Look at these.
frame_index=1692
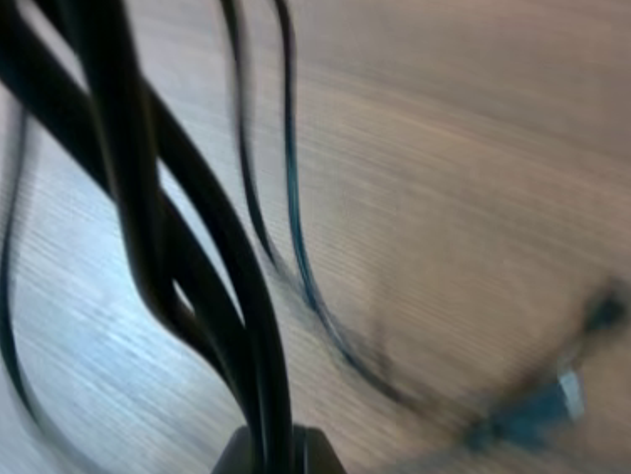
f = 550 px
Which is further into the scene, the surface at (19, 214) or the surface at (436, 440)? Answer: The surface at (19, 214).
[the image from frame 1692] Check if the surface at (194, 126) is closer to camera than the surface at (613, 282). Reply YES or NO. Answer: NO.
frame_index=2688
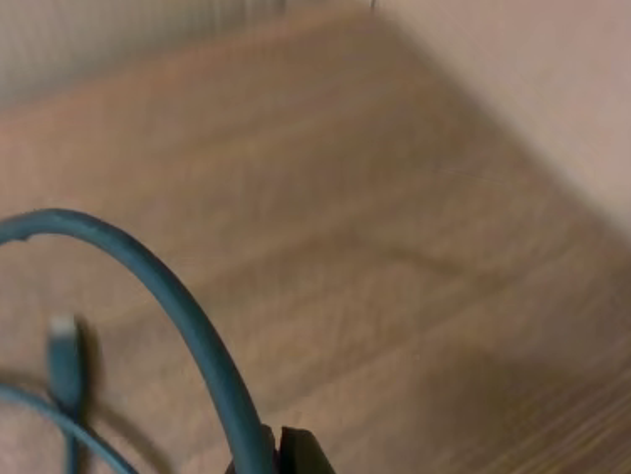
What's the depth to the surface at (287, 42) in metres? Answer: 0.274 meters.
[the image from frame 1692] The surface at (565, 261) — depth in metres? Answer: 0.198 meters.
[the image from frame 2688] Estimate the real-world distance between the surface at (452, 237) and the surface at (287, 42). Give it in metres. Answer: 0.130 meters.
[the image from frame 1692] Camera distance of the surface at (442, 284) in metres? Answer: 0.200 meters.
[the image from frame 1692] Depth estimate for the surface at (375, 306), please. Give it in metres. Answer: 0.200 meters.
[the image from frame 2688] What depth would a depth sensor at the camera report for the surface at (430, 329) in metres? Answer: 0.197 meters.
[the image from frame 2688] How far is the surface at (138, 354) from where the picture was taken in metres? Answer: 0.182 meters.
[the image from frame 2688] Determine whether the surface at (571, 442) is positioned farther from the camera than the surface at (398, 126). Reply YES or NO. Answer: NO.
